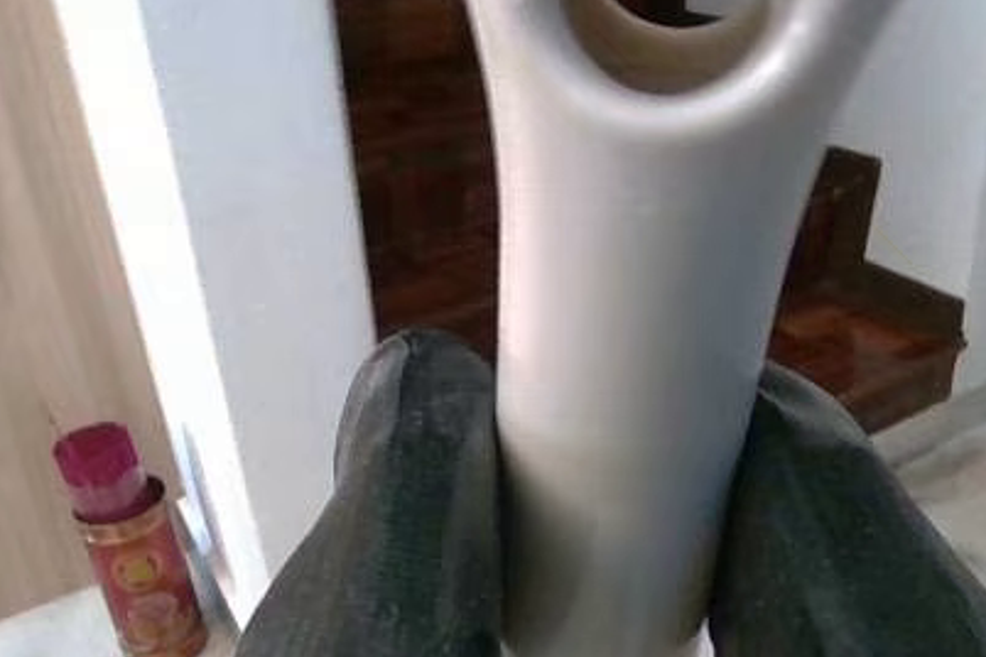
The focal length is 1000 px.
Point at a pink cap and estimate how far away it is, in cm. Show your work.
Position in the image: (101, 464)
Edge pixels: (85, 430), (119, 512)
Span in the image = sqrt((119 - 85)^2 + (512 - 430)^2) = 89 px
Actual span ≈ 9.0 cm
Depth = focal length * actual span / span in the image = 1000 * 9.0 / 89 = 101.1 cm
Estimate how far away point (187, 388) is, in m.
0.95
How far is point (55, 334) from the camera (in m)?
1.11
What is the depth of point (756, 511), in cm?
7.6
